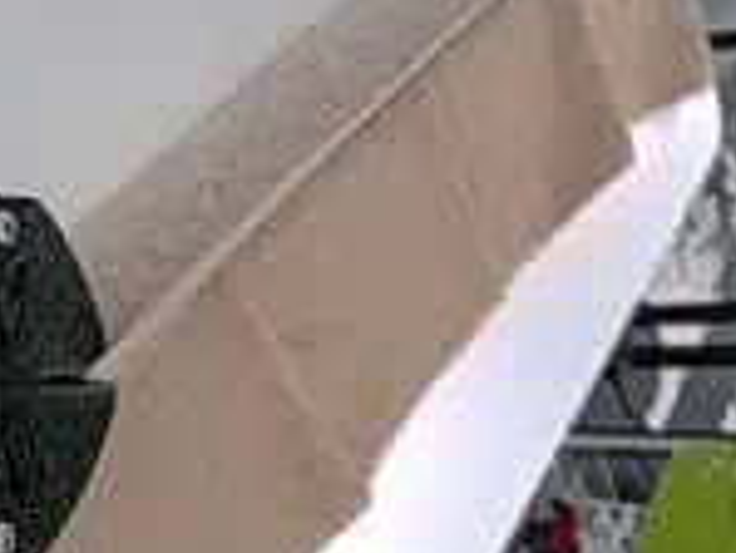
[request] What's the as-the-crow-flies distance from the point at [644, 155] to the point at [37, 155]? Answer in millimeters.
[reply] about 534 millimeters
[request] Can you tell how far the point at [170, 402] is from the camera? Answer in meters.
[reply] about 0.408 meters
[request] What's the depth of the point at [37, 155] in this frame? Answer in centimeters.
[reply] about 38.0 centimeters
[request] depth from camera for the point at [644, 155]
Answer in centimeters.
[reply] about 80.4 centimeters
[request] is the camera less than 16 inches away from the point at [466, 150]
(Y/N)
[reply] N
